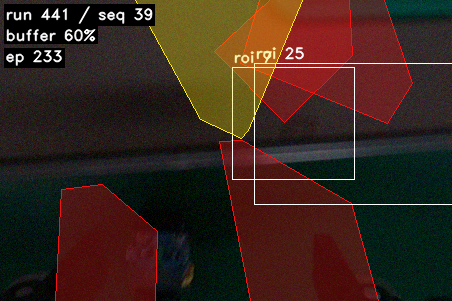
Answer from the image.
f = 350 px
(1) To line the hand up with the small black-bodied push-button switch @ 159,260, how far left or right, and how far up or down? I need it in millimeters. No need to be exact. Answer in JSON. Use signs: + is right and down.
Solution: {"right_mm": -37, "down_mm": 38}
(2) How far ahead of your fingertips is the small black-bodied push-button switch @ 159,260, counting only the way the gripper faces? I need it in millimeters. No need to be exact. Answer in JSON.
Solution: {"answer_mm": 53}
